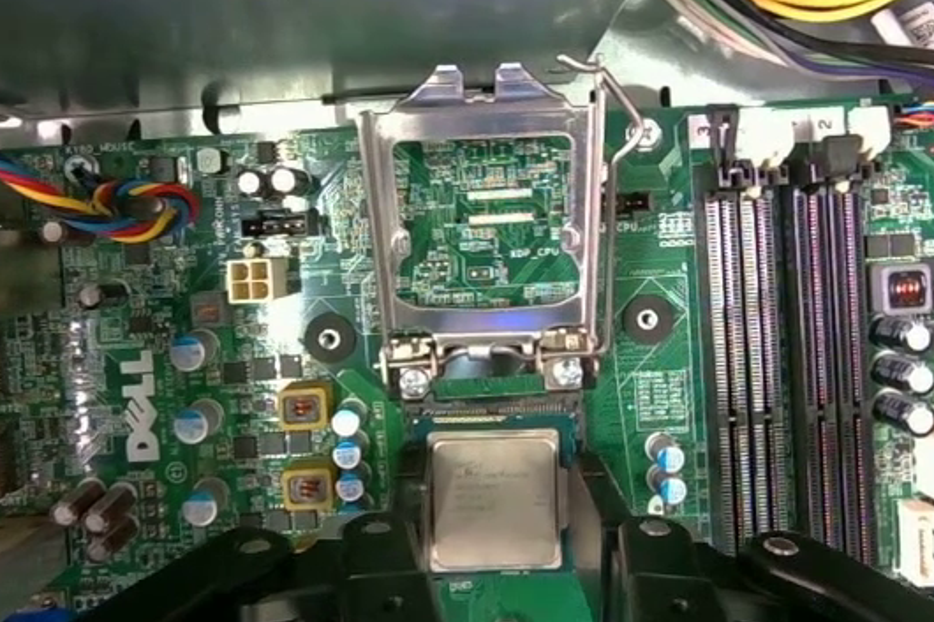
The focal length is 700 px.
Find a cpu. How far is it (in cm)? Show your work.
Position in the image: (492, 496)
Opposite edges: (494, 431), (497, 570)
Apparent size = √((497 − 494)² + (570 − 431)²) = 139 px
Physical size ≈ 3.3 cm
Distance from the camera = focal length × physical size / apparent size = 700 × 3.3 / 139 = 16.6 cm
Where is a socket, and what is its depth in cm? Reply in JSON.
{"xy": [522, 404], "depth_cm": 16.4}
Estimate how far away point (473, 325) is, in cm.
16.1
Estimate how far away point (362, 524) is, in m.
0.116
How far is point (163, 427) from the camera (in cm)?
16.7
